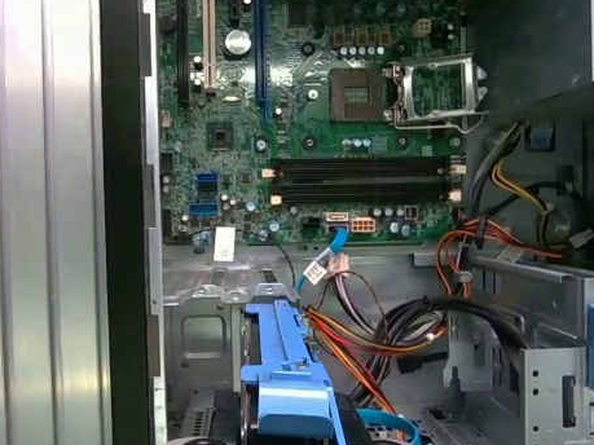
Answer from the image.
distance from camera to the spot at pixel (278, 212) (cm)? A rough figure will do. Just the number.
41
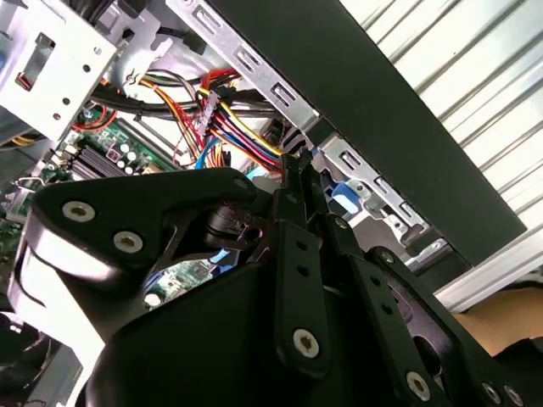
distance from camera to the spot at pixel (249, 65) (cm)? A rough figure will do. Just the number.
15
